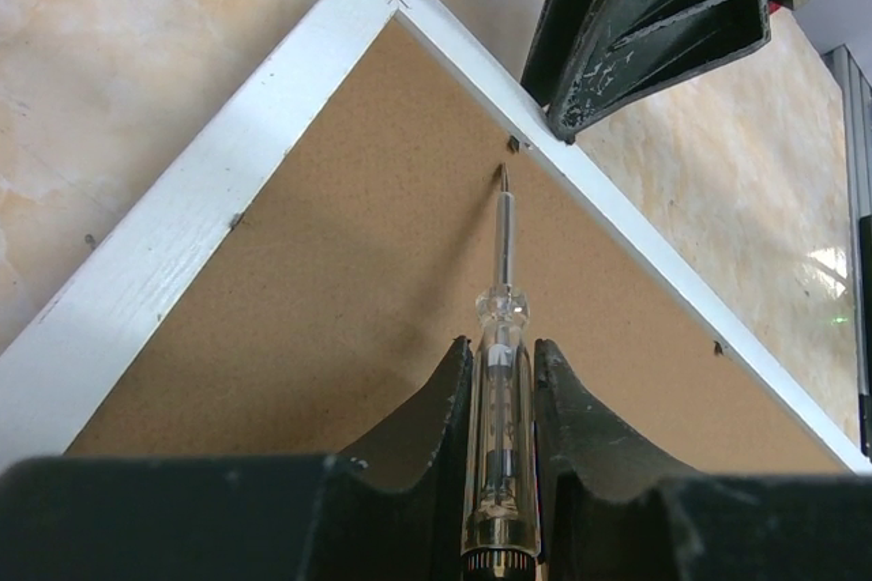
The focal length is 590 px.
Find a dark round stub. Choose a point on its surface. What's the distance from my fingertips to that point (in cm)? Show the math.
Where the fingertips would meet: at (507, 355), depth ≈ 14.9 cm
Dark round stub: at (499, 570), depth ≈ 9.4 cm
Ahead = object depth − fingertip depth = 9.4 − 14.9 = -5.5 cm
Right of the fingertips ≈ -0.1 cm
Down from the fingertips ≈ 2.7 cm
Total distance = √(ahead² + right² + down²) = √((-5.5)² + (-0.1)² + 2.7²) = 6.1 cm
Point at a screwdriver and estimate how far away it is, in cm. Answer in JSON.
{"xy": [499, 531], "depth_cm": 9.7}
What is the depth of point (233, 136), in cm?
14.1
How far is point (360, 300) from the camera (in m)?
0.158
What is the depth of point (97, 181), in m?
0.140
